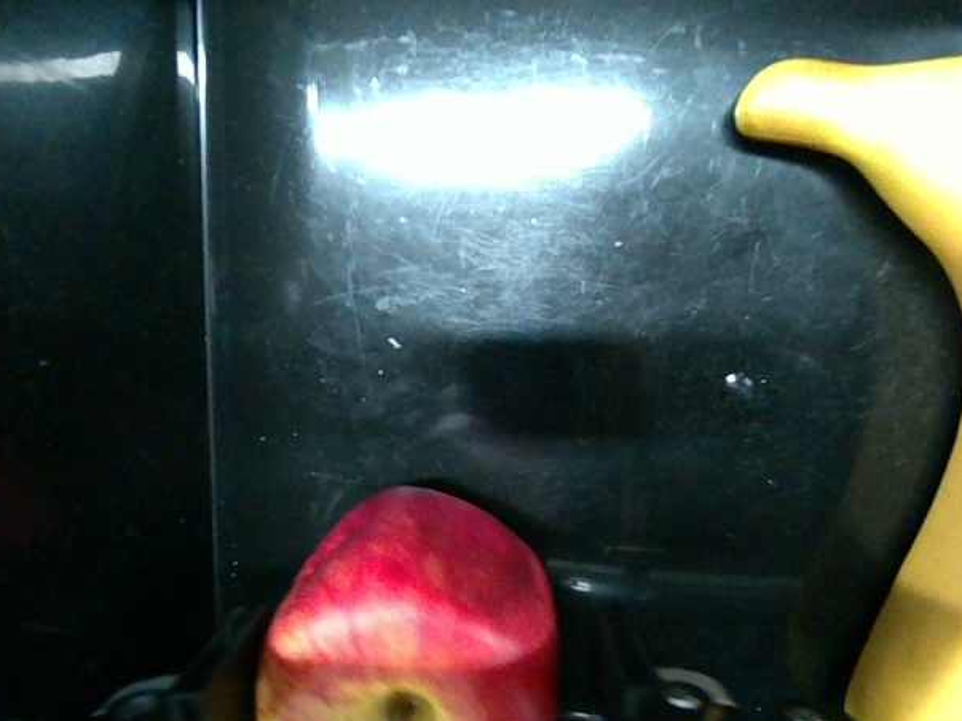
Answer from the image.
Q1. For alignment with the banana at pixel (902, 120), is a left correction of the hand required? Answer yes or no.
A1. No.

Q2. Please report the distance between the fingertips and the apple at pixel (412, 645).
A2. 4.9 centimeters.

